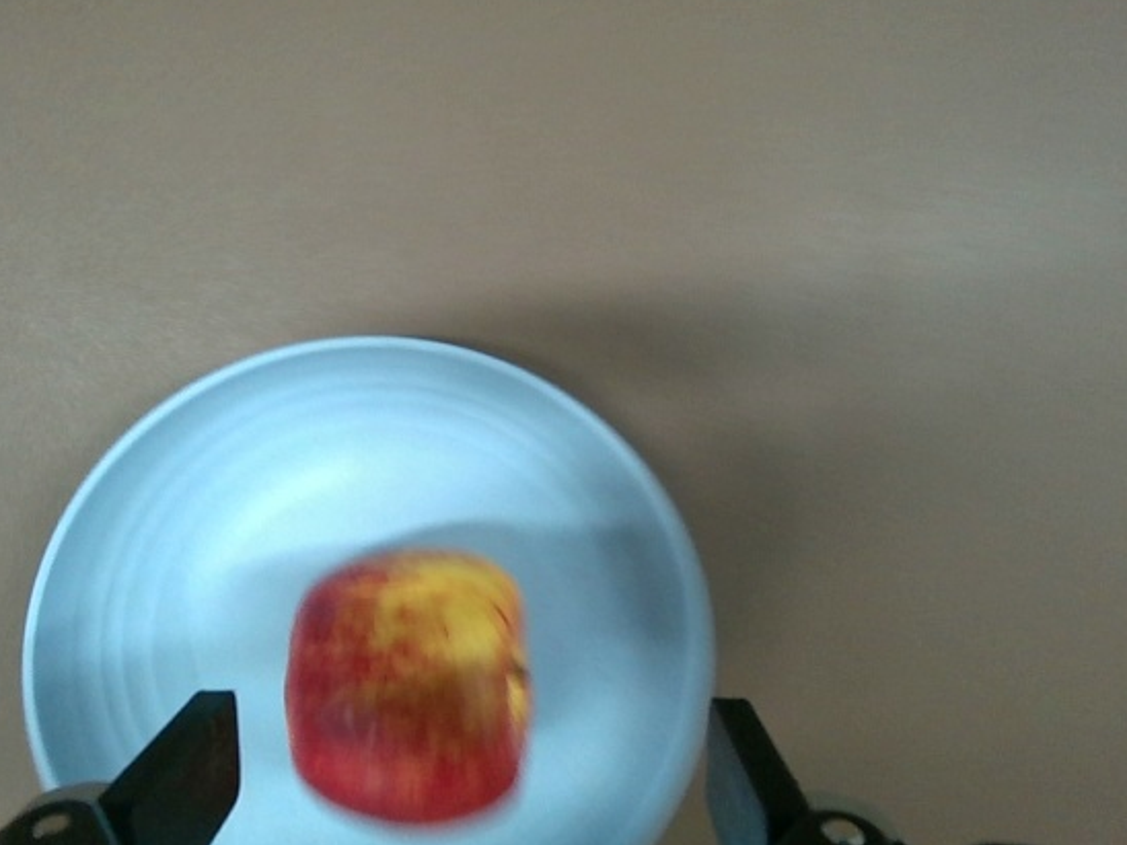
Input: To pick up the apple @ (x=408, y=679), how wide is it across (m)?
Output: 0.070 metres
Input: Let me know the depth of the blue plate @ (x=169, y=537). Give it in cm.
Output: 24.0 centimetres
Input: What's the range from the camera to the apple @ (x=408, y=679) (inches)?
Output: 8.4 inches
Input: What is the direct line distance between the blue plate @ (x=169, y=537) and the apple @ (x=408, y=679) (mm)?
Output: 88 millimetres
